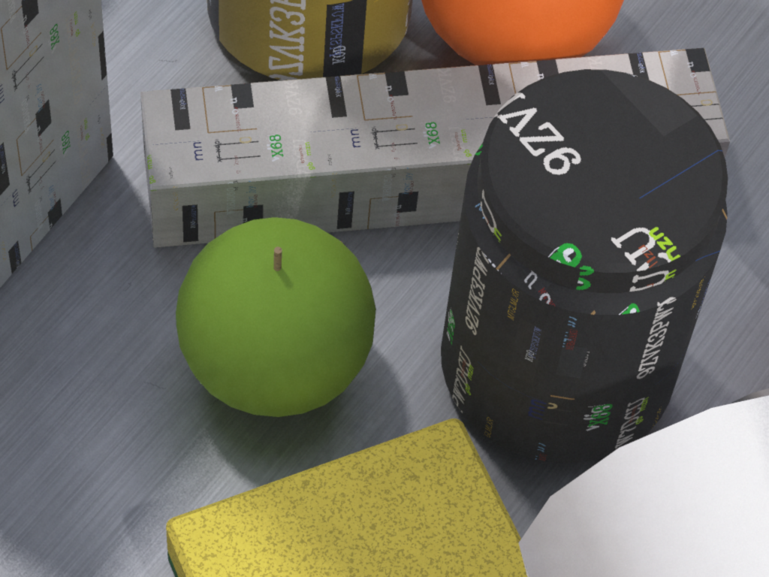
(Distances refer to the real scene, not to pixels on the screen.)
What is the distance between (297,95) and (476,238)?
12.8 cm

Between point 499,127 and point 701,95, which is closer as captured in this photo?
point 499,127

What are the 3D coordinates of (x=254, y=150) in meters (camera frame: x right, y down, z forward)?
(-0.044, -0.046, 0.760)

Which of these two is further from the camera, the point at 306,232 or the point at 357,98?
the point at 357,98

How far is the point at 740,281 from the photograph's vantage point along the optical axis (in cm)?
78.7

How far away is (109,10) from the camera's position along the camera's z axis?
83.5 centimetres

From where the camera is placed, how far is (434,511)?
27.73 inches

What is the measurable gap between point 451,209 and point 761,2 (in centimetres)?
16.0

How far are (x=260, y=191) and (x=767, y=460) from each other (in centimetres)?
40.5

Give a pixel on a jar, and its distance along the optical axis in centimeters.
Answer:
[582, 263], 64.5 centimeters

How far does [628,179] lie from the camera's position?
661 mm

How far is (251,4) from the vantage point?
78.6cm

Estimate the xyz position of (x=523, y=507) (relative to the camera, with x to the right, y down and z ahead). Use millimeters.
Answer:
(45, 71, 735)

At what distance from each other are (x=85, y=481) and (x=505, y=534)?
0.139 metres

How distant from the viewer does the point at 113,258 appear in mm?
777

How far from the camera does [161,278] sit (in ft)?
2.540

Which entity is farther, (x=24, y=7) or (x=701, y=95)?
(x=701, y=95)

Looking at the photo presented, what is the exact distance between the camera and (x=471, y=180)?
680 mm
